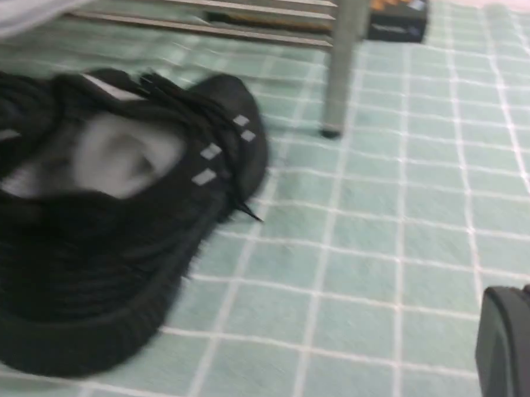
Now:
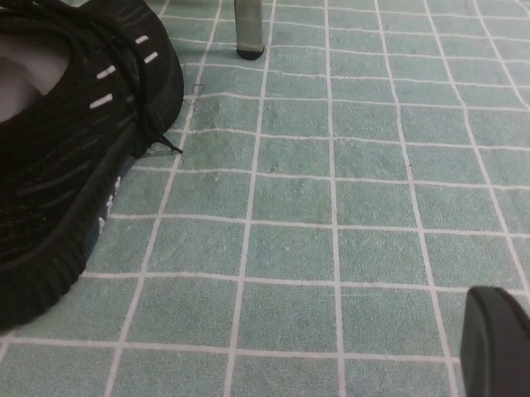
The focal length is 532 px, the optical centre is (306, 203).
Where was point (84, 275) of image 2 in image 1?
[162, 329]
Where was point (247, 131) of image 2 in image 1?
[323, 206]
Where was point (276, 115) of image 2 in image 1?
[351, 194]
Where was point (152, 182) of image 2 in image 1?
[233, 248]
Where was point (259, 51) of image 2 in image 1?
[341, 132]
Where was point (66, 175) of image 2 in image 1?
[164, 239]
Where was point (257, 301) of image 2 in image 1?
[319, 373]
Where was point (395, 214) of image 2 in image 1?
[458, 300]
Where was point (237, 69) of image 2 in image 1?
[318, 147]
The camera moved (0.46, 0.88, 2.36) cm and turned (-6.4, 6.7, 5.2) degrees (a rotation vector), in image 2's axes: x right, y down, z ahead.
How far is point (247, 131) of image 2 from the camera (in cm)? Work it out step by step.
Same point in image 1: (323, 206)
Lens distortion: small
With the camera's turn undone = (323, 206) rotated by (6.4, -6.7, -5.2) degrees = (258, 148)
Parallax in y = 148 - 131 = 17 px
Pixels from centre = 148 - 203 = -55 px
Depth = (focal length * move down - pixels from centre * move ahead) / parallax = (532 * 0.88 - (-55) * 2.36) / 17 = (468.16 - (-129.8)) / 17 = 597.96 / 17 = 35.2 cm
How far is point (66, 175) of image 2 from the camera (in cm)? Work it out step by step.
Same point in image 1: (164, 239)
Lens distortion: small
With the camera's turn undone = (164, 239) rotated by (6.4, -6.7, -5.2) degrees = (97, 196)
Parallax in x = 97 - 66 = 31 px
Pixels from centre = 97 - 306 = -209 px
Depth = (focal length * move right - pixels from centre * move ahead) / parallax = (532 * 0.46 - (-209) * 2.36) / 31 = (244.72 - (-493.24)) / 31 = 737.96 / 31 = 23.8 cm
